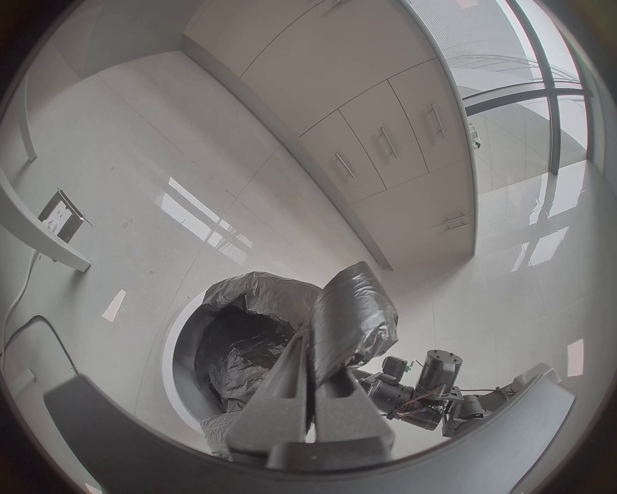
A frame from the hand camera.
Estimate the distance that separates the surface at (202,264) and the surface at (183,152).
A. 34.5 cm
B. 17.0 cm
A
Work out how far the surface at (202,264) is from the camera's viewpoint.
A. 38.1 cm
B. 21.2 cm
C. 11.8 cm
A
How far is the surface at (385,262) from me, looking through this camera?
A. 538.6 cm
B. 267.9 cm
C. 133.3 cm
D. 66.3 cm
C
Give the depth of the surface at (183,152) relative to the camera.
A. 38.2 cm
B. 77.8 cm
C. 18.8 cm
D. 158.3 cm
A
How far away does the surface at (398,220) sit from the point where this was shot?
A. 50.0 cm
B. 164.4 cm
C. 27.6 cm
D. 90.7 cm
D
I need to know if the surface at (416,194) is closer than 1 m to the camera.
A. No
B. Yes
B
